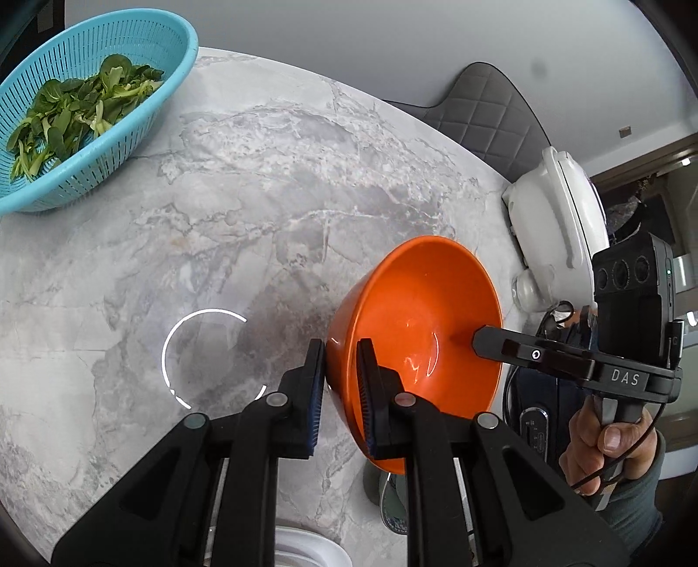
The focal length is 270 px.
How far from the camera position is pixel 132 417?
0.459 feet

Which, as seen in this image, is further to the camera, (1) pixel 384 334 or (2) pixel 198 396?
(2) pixel 198 396

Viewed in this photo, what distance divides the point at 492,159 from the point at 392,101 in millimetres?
370

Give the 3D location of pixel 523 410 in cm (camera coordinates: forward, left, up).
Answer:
(34.1, -30.9, -22.0)

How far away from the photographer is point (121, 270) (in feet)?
0.522

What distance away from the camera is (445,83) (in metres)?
0.654

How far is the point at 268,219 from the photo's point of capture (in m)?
0.230

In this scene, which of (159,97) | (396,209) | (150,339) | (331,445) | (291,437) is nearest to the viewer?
(291,437)

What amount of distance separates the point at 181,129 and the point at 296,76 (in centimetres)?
17.8

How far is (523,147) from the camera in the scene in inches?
23.04

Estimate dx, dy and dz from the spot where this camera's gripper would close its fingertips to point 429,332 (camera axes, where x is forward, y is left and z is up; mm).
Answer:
(22, -53, 4)

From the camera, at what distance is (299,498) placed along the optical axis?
186 millimetres

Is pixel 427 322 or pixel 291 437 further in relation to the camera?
pixel 427 322

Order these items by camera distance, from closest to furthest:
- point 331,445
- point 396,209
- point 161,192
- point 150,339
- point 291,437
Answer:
point 291,437 → point 150,339 → point 161,192 → point 331,445 → point 396,209

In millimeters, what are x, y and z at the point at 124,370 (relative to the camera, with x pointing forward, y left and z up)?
(146, 163, -68)

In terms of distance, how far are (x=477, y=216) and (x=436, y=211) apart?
4.52 inches

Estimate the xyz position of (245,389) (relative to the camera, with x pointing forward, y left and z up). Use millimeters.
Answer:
(191, 75, -86)

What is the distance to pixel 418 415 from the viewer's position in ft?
0.214

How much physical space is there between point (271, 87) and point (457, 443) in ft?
1.191

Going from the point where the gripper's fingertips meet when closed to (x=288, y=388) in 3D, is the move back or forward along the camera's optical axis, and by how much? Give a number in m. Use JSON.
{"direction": "back", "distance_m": 0.046}

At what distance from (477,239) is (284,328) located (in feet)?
1.098

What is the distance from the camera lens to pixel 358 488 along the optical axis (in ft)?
0.703

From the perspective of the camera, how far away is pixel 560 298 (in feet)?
1.290

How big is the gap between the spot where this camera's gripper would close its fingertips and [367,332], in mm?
17

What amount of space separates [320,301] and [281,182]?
11.9cm

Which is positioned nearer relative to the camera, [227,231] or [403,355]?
[403,355]

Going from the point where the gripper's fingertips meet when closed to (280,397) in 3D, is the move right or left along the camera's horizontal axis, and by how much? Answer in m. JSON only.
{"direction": "left", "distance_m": 0.018}
